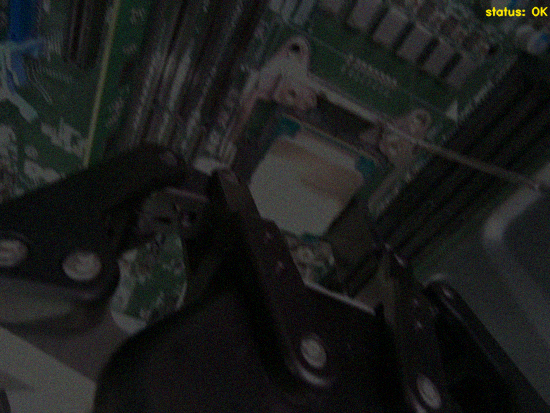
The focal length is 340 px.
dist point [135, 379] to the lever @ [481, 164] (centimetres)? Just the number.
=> 14.4
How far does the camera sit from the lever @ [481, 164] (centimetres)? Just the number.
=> 13.9
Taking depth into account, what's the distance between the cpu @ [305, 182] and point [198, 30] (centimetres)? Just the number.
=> 7.0
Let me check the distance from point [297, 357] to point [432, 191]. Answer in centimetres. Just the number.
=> 12.0
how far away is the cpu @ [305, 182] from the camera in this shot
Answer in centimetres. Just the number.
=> 14.4
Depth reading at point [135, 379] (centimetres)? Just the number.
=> 5.2
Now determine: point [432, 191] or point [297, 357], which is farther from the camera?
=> point [432, 191]
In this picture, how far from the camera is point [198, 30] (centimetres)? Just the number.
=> 11.5
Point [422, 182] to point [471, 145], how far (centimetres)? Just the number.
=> 2.4
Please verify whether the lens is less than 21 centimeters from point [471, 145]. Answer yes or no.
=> yes
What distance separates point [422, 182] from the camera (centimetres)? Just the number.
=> 15.0
